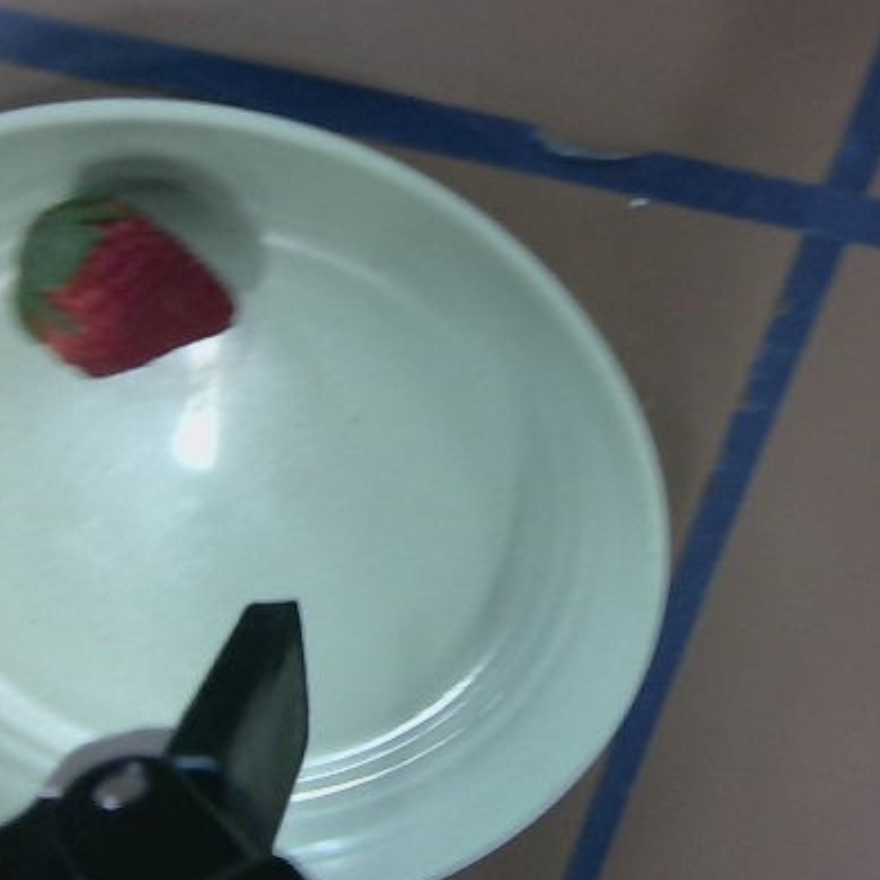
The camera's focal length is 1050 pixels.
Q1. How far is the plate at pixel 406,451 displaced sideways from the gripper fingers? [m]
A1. left by 0.04 m

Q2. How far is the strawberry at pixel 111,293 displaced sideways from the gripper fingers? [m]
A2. left by 0.09 m

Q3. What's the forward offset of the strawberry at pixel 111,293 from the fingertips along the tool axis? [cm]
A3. 4 cm

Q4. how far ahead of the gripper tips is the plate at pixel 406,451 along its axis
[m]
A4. 0.07 m

